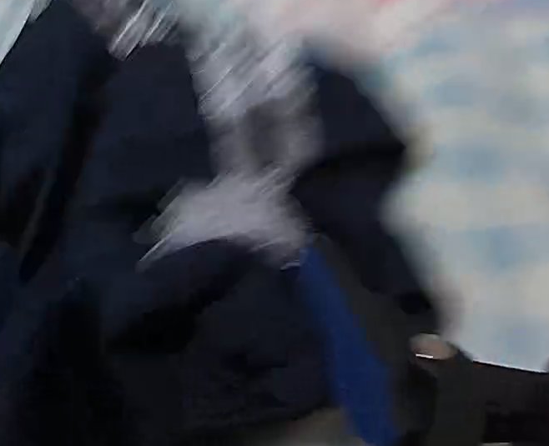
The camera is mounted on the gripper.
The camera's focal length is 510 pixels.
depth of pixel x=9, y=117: 18.8 cm
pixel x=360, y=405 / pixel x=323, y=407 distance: 4.6 cm
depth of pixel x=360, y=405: 8.6 cm
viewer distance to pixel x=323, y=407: 12.9 cm
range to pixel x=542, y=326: 13.3 cm
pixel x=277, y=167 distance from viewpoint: 17.5 cm
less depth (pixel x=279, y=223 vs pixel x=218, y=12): pixel x=279, y=223
